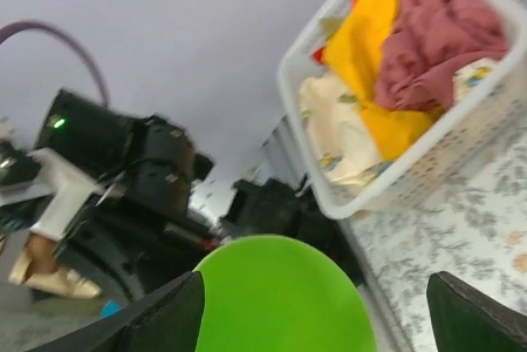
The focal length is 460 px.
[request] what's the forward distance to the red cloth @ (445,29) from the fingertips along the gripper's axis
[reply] 0.343 m
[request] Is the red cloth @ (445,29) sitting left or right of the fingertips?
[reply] right
